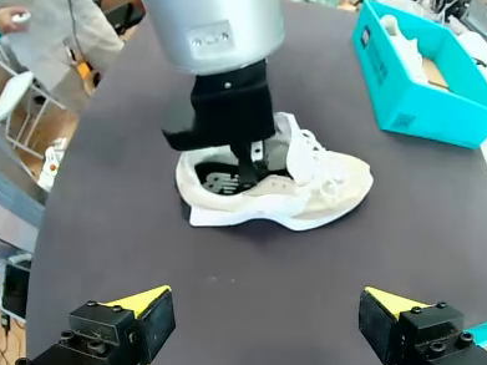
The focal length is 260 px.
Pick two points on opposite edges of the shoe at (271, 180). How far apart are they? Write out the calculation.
Actual size ≈ 23.2 cm
Opposite edges: (188, 216), (337, 153)
Apparent size = √((337 − 188)² + (216 − 153)²) = 162 px
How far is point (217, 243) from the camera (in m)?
0.37
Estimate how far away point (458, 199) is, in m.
0.44
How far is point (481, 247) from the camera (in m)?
0.40
